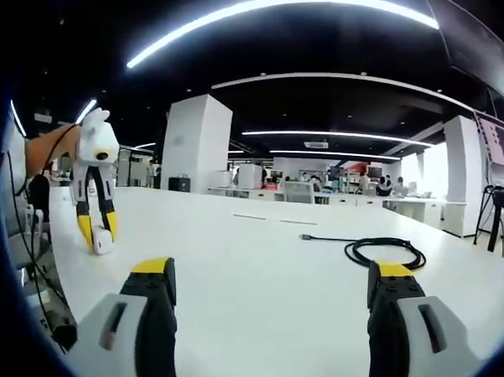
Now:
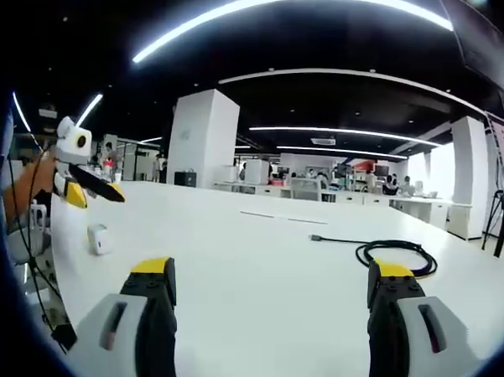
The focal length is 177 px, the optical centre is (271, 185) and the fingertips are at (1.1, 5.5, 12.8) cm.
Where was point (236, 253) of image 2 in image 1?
[230, 252]
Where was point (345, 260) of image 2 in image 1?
[336, 259]
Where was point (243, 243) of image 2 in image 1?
[237, 243]
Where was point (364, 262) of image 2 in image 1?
[354, 260]
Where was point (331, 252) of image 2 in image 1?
[323, 251]
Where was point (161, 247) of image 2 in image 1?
[159, 248]
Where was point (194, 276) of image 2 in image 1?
[192, 274]
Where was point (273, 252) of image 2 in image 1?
[266, 251]
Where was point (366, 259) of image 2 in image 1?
[355, 256]
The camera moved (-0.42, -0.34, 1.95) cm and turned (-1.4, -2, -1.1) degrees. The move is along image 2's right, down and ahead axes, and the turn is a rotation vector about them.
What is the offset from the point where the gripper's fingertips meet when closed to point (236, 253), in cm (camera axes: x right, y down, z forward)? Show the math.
Same point in image 1: (230, 252)
Lens distortion: small
Corrected for the turn = (230, 252) rotated by (1.4, 2, 1.1) degrees = (236, 246)
Parallax in y = 246 − 253 = -7 px, too small to triangulate
Depth by eye ≈ 27.4 cm
Right of the camera ≈ -5.8 cm
Down from the camera ≈ 11.2 cm
Offset = (right, down, depth) − fingertips = (-5.8, 11.2, 27.4) − (1.1, 5.5, 12.8) = (-6.9, 5.7, 14.6) cm
Would the fingertips close on that exact spot? no
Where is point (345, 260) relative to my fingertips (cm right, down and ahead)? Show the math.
Same point in image 1: (336, 259)
Lens distortion: too large to triangulate
Depth by eye ≈ 25.7 cm
Right of the camera ≈ 12.2 cm
Down from the camera ≈ 12.5 cm
Offset = (right, down, depth) − fingertips = (12.2, 12.5, 25.7) − (1.1, 5.5, 12.8) = (11.1, 7.0, 12.9) cm
Would the fingertips close on that exact spot? no
